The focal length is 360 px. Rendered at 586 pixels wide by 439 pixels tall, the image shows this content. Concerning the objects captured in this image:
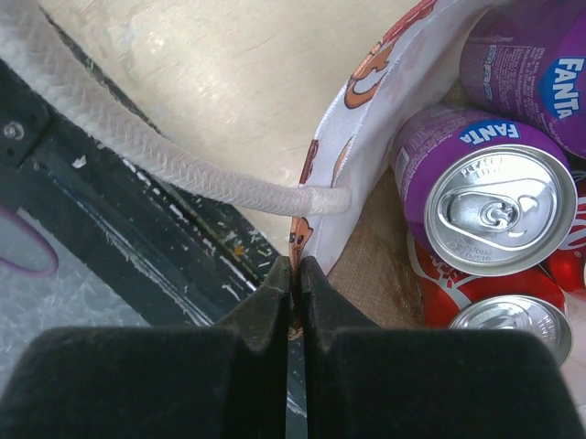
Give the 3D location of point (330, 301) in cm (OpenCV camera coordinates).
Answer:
(0.8, 2.0, 9.5)

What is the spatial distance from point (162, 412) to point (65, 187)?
0.33m

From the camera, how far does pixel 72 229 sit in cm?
31.2

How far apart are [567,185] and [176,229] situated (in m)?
0.26

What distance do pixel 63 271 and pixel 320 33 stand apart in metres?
0.31

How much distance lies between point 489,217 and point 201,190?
4.30 inches

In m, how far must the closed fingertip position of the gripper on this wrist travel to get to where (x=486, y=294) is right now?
0.09

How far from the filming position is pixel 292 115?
0.818 feet

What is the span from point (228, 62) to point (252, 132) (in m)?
0.05

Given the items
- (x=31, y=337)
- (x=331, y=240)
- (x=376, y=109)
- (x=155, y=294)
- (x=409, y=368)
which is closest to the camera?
(x=409, y=368)

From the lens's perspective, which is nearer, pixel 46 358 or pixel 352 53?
pixel 46 358

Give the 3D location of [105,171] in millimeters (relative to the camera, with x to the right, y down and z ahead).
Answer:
(-157, -43, 289)

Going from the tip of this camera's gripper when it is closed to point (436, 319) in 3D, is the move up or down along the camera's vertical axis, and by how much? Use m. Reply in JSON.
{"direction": "down", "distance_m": 0.032}

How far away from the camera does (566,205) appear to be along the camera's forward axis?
134mm

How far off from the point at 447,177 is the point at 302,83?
141mm

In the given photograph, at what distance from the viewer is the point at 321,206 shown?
0.13 meters

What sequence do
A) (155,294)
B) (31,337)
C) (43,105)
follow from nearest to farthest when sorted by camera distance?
1. (43,105)
2. (155,294)
3. (31,337)

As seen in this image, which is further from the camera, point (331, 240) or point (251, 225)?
point (251, 225)

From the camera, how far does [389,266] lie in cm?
21.3

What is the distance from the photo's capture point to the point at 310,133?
0.25m

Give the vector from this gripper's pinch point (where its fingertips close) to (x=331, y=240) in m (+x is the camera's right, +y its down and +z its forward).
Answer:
(0.016, -0.008, 0.012)

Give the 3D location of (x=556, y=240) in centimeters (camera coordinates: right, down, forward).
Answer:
(10.1, 0.7, 13.9)

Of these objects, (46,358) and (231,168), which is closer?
(46,358)

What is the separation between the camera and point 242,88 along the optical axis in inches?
9.75

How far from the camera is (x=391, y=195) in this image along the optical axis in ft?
0.74

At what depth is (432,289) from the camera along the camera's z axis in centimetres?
18.3

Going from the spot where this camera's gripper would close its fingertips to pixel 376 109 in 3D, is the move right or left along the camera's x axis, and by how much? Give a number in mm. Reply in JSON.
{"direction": "right", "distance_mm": 30}
